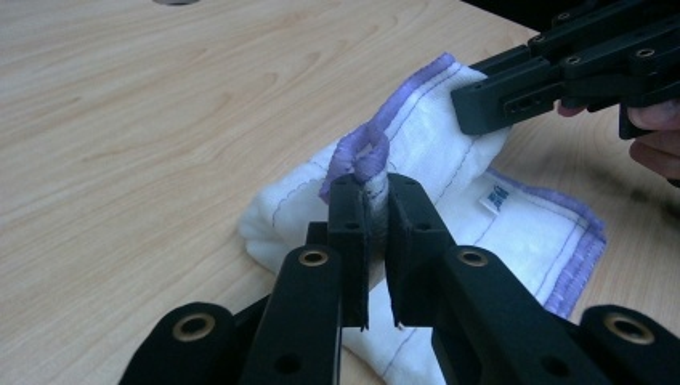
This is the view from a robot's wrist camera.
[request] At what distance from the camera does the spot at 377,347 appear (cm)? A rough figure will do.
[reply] 14
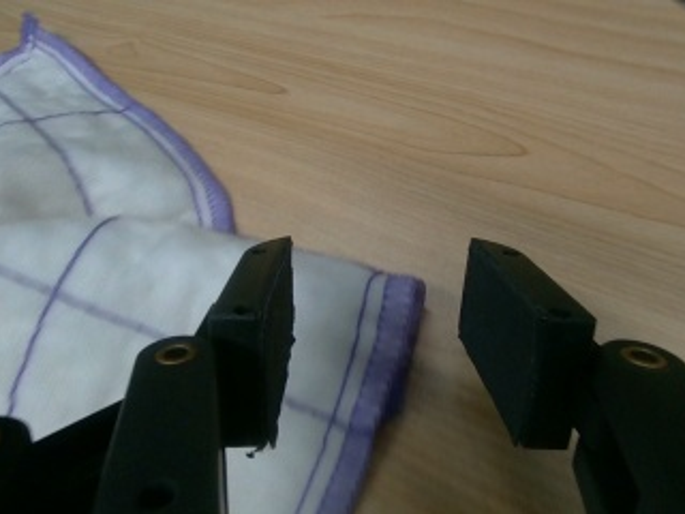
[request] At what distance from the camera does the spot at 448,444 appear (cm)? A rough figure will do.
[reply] 12
